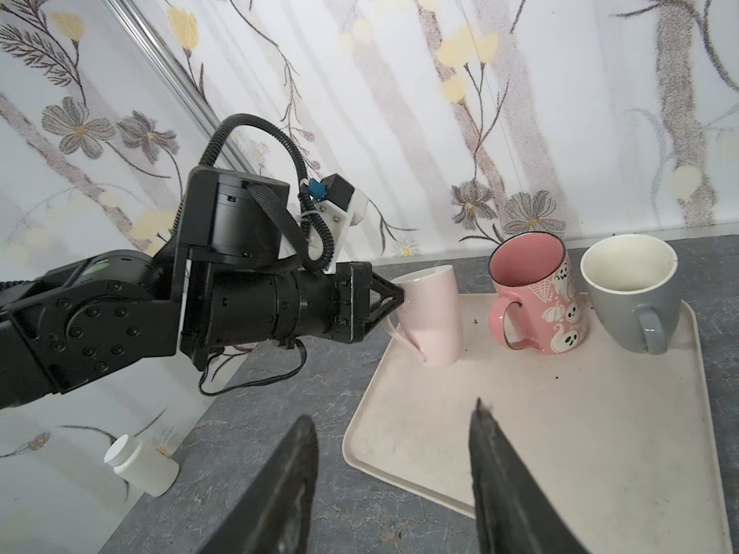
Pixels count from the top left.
**Suppose two copies of the cream rectangular tray @ (601, 413) slid sideways at the same speed in opposite directions. Which way, left or right, is the one that exits the photo first going?**
right

**With respect to the pale pink mug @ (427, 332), does a leftward slide of the gripper in the camera image move it toward it or away from it?**
away from it

**Nudging the pale pink mug sideways with fingers on its right side in the camera's view: away from the gripper or toward the gripper?**
toward the gripper

